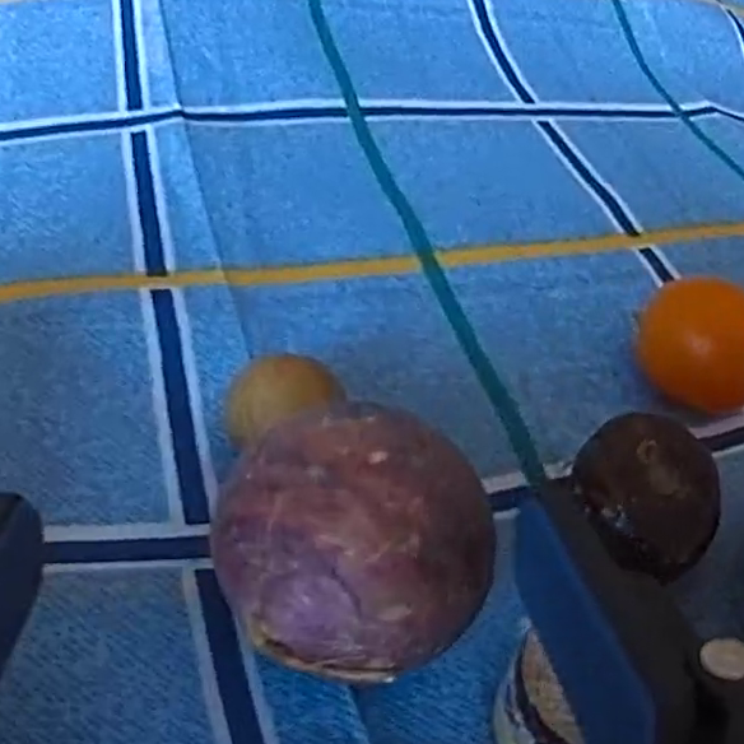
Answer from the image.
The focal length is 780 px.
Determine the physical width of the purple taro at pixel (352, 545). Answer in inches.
1.8 inches
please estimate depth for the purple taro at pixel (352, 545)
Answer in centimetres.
11.1 centimetres
